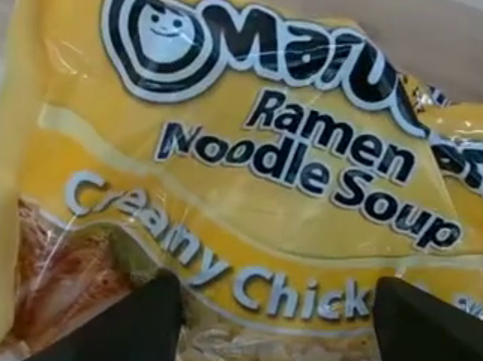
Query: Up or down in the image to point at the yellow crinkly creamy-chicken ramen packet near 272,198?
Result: Up.
